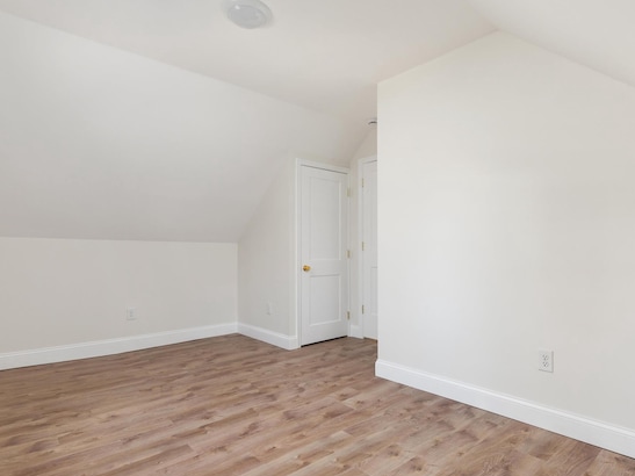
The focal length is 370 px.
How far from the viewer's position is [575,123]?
81.0 inches

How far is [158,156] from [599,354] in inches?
141

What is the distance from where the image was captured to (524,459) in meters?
1.80

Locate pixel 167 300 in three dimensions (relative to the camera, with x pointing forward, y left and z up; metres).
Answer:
(4.28, 1.70, -0.71)

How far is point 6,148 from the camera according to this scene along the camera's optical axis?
285cm

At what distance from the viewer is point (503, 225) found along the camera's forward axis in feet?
7.68

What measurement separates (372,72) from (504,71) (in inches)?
38.8

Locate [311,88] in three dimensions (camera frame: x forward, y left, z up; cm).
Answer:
(324, 4, 128)

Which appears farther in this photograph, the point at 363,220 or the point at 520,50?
the point at 363,220

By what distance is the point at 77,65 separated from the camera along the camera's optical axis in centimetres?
262

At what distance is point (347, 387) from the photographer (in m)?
2.82

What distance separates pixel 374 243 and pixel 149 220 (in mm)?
2434

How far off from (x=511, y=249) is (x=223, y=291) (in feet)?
11.4

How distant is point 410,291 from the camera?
2854mm

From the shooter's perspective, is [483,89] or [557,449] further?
[483,89]

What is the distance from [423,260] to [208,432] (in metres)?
1.84

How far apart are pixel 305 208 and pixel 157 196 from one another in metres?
1.50

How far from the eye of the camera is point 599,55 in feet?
5.53

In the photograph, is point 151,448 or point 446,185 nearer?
point 151,448

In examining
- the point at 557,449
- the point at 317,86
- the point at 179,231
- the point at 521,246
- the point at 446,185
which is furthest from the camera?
the point at 179,231

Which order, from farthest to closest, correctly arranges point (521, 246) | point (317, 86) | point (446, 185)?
point (317, 86) > point (446, 185) > point (521, 246)

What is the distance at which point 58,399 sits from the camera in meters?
2.69

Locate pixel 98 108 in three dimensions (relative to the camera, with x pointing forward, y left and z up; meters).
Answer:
(2.88, 1.63, 0.96)
